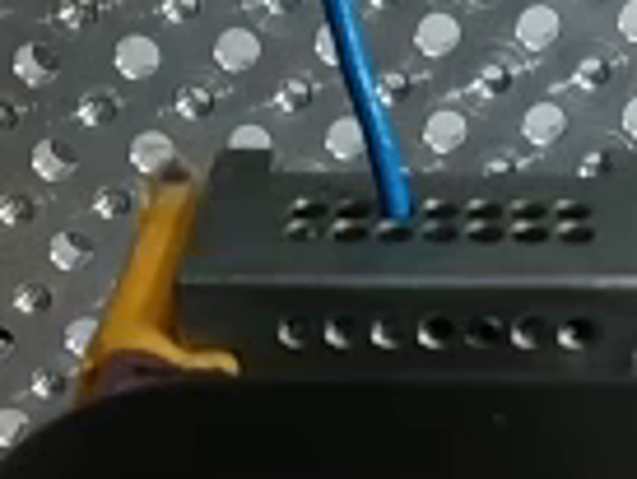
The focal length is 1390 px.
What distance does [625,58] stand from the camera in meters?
0.270

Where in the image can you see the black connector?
(430, 262)

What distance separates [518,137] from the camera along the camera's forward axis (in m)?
0.279

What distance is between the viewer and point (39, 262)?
29.8 cm

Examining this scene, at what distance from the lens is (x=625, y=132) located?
0.907ft

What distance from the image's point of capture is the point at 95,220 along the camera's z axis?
11.56 inches
